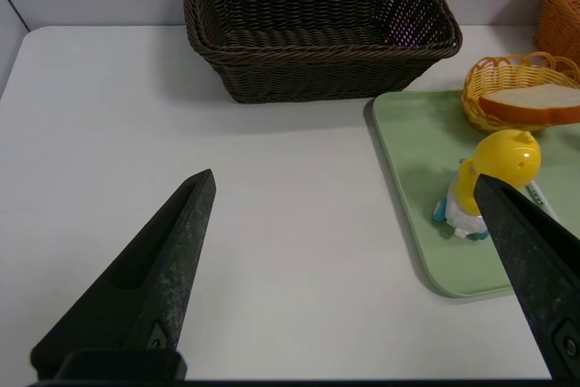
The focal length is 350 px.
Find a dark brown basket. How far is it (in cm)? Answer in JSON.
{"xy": [364, 59], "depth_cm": 35.7}
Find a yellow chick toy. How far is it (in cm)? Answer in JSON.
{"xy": [506, 159], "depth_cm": 28.6}
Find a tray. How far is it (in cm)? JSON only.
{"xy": [429, 138], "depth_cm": 43.6}
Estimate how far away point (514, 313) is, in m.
0.33
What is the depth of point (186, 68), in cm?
45.7
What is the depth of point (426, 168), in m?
0.41
